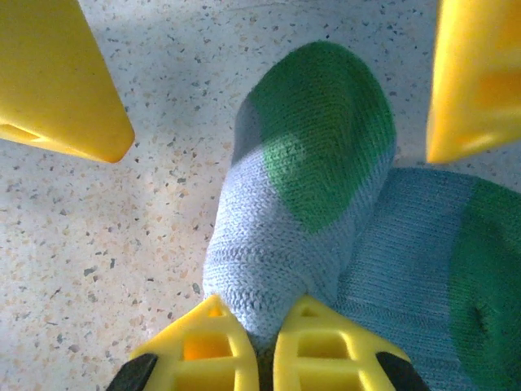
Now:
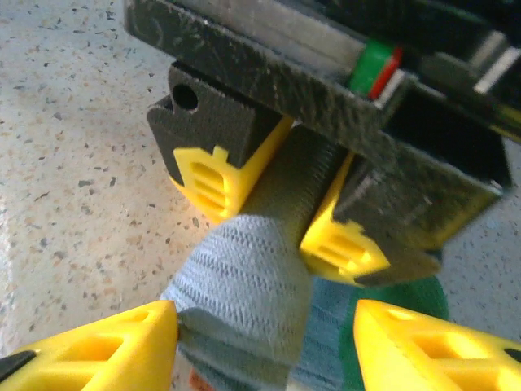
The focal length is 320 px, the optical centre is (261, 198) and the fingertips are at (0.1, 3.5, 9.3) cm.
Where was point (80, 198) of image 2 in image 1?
[87, 287]
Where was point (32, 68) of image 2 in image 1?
[42, 175]
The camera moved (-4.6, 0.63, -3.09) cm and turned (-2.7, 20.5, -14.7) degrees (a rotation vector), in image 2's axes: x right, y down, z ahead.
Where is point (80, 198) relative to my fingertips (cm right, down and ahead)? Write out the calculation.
In image 1: (87, 287)
Lens distortion: small
Corrected for the turn = (87, 287) rotated by (2.7, -20.5, 14.7) degrees = (-127, 218)
Parallax in x = -127 - 80 = -207 px
Pixels from centre = -127 - 261 = -388 px
Depth = (focal length · move right - pixels from centre · move ahead) / parallax = (320 · (-4.6) - (-388) · (-3.09)) / (-207) = (-1472 - 1198.92) / (-207) = -2670.92 / (-207) = 12.9 cm
Right of the camera = (x - centre x) · depth / focal length = (80 - 261) · 12.9 / 320 = -7.3 cm
Down from the camera = (y - centre y) · depth / focal length = (198 - 198) · 12.9 / 320 = 0.0 cm
From the fingertips = (right, down, depth) - fingertips = (-7.3, 0.0, 12.9) - (0.1, 3.5, 9.3) = (-7.4, -3.5, 3.6) cm
Between the fingers? no
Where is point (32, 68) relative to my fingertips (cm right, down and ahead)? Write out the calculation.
In image 1: (42, 175)
Lens distortion: small
Corrected for the turn = (42, 175) rotated by (2.7, -20.5, 14.7) degrees = (-172, 49)
Parallax in x = -172 - 32 = -204 px
Pixels from centre = -172 - 261 = -433 px
Depth = (focal length · move right - pixels from centre · move ahead) / parallax = (320 · (-4.6) - (-433) · (-3.09)) / (-204) = (-1472 - 1337.97) / (-204) = -2809.97 / (-204) = 13.8 cm
Right of the camera ≈ -10.0 cm
Down from the camera ≈ -5.7 cm
From the fingertips = (right, down, depth) - fingertips = (-10.0, -5.7, 13.8) - (0.1, 3.5, 9.3) = (-10.1, -9.2, 4.5) cm
Between the fingers? no
